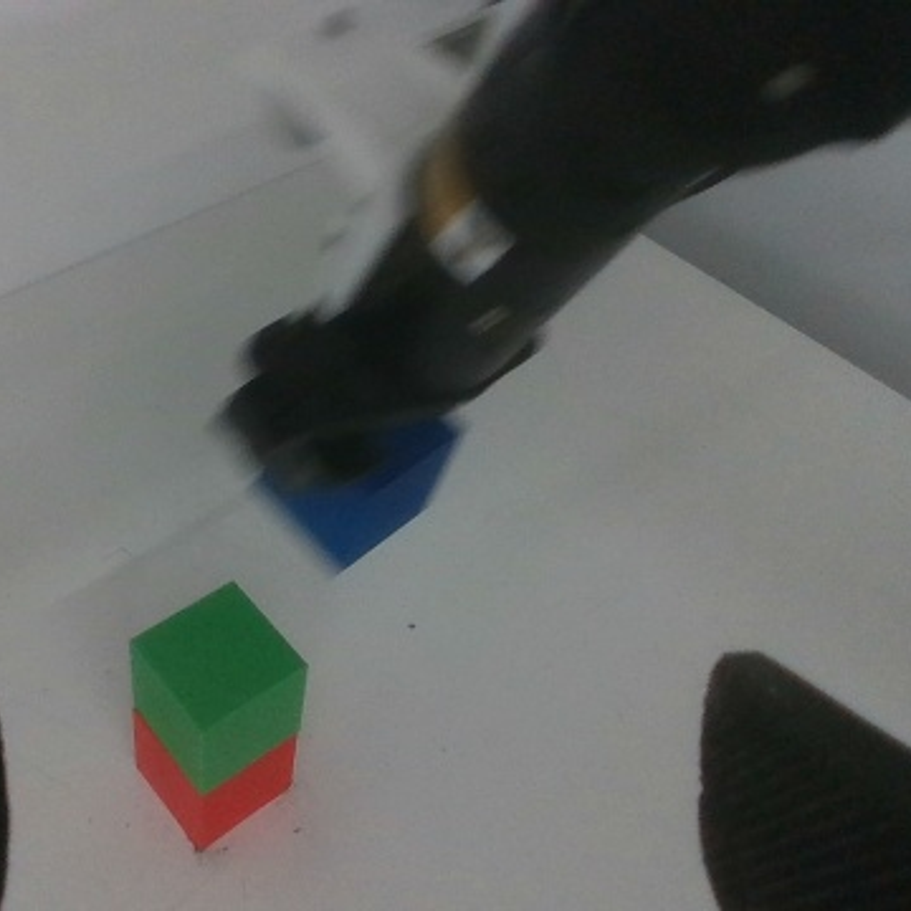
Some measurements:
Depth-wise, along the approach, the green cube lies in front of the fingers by 10.7 in.
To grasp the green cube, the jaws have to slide left.
